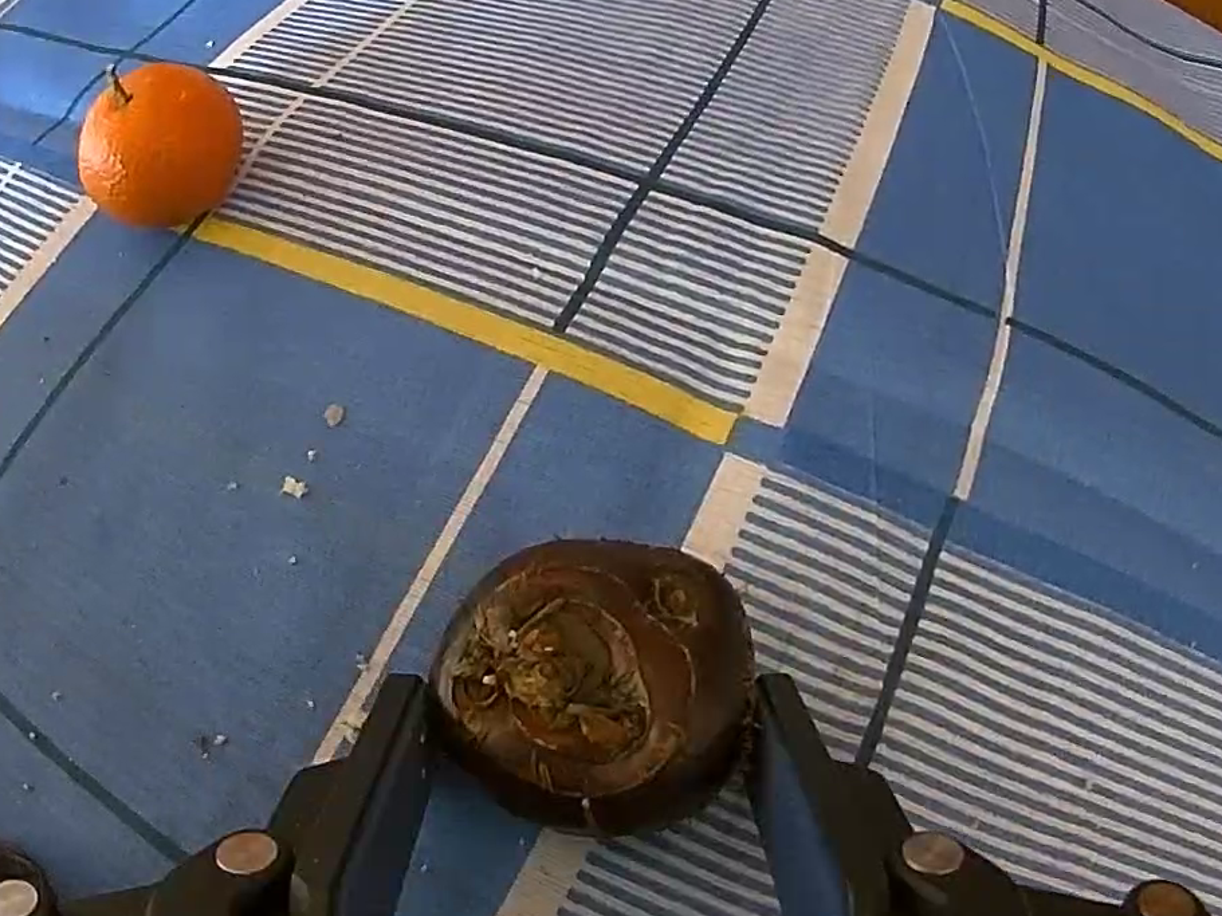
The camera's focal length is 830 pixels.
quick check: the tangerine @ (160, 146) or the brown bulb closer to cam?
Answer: brown bulb
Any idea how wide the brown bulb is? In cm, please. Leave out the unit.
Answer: 4.3
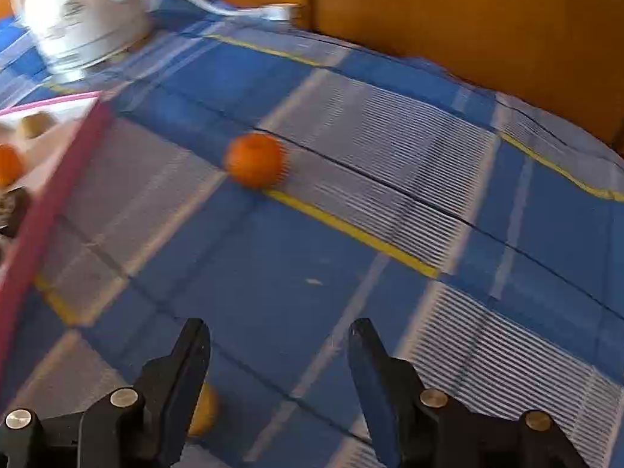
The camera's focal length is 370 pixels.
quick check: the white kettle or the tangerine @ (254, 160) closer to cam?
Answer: tangerine
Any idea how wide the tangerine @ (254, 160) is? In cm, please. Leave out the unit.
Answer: 4.2
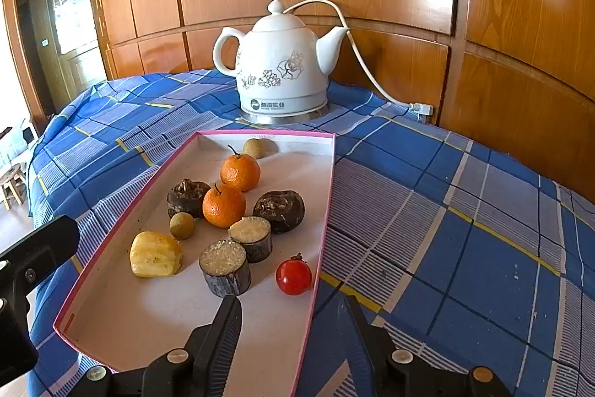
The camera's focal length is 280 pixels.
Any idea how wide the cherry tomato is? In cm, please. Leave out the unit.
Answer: 2.6
